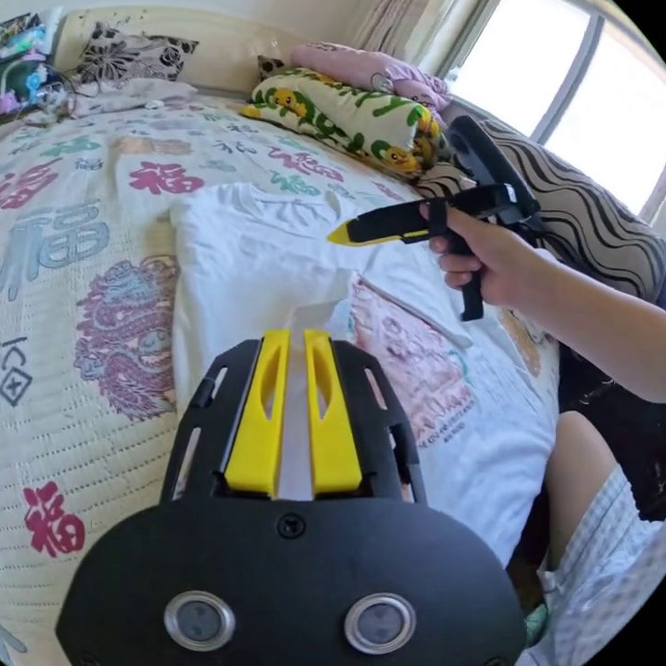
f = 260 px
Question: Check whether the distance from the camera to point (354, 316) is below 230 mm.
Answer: No.

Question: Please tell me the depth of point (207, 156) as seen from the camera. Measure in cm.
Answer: Approximately 44.8 cm.

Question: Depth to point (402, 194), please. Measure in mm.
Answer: Approximately 922 mm.

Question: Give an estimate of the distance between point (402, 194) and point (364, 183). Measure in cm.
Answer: Approximately 23.6 cm.

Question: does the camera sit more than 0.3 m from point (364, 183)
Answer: Yes.

